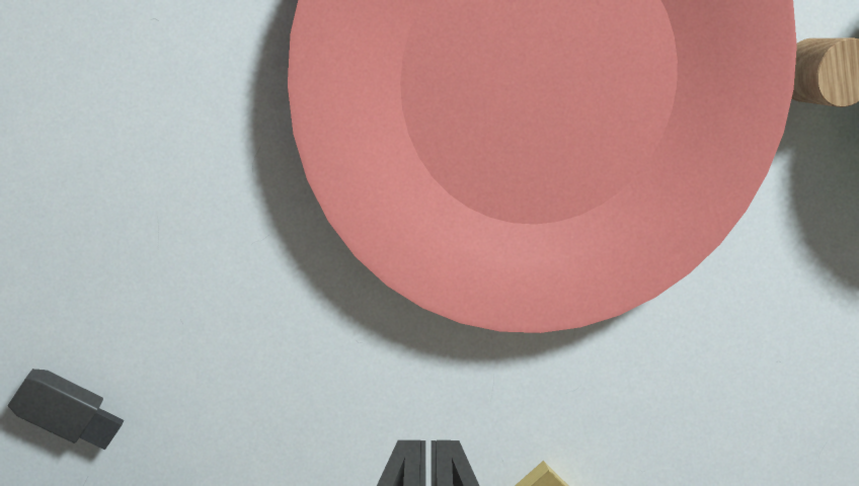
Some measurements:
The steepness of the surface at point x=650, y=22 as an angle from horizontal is 0 degrees.
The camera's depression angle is 71 degrees.
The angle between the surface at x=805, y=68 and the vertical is 0 degrees.
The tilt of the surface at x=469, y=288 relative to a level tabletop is 23 degrees.
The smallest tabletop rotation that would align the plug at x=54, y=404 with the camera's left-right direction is 36 degrees.
